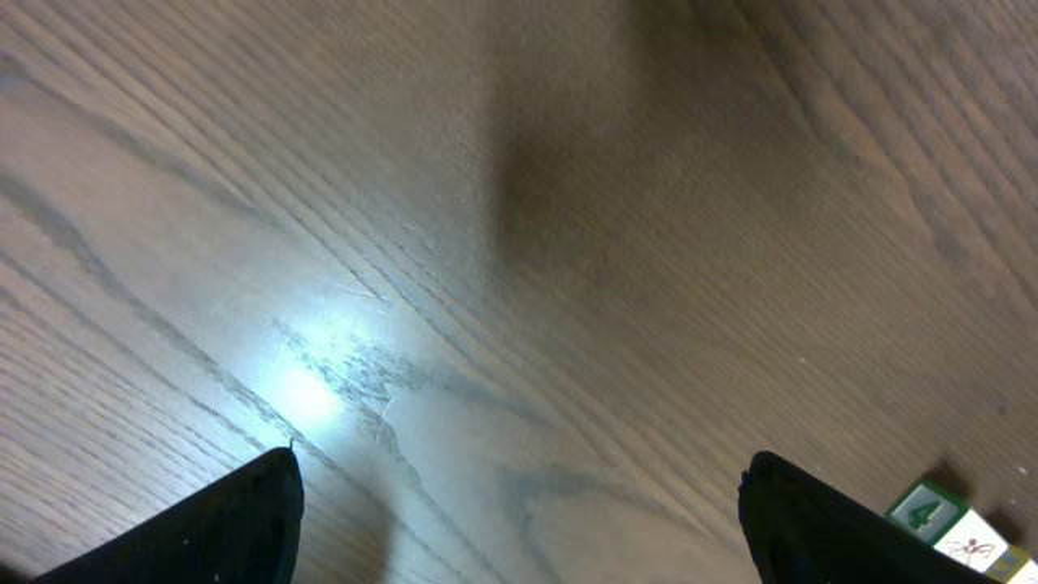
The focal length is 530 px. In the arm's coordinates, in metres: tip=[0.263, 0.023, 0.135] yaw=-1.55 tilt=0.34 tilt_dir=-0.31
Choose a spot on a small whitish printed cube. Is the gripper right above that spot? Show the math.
Small whitish printed cube: pixel (970, 544)
Where the gripper would land: (483, 325)
Offset right in the image ≈ 0.228 m
Offset up in the image ≈ -0.102 m
Image right, in the arm's axes = (cos(yaw), sin(yaw)) = (cos(-1.55), sin(-1.55)) = (0.021, -1.000)
Image up, in the arm's axes = (-sin(yaw), cos(yaw)) = (1.000, 0.021)
Move = offset right * image right + offset up * image up = 0.228 * (0.021, -1.000) + (-0.102) * (1.000, 0.021) = (-0.097, -0.230) m
New position = tip + move = (0.263, 0.023) + (-0.097, -0.230) = (0.166, -0.207) m
Distance to move = sqrt((-0.097)^2 + (-0.230)^2) = 0.250 m
Lined up (within 0.02 m)? 0.250 >= 0.02, so no
